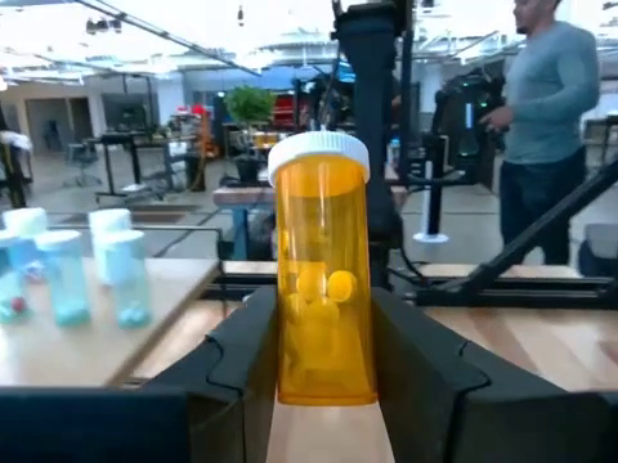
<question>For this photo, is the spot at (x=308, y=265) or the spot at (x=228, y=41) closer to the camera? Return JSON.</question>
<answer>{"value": "spot at (x=308, y=265)"}</answer>
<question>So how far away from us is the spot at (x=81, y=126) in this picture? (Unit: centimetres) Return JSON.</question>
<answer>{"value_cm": 481.5}</answer>
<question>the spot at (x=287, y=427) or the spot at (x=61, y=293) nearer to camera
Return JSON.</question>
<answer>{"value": "spot at (x=61, y=293)"}</answer>
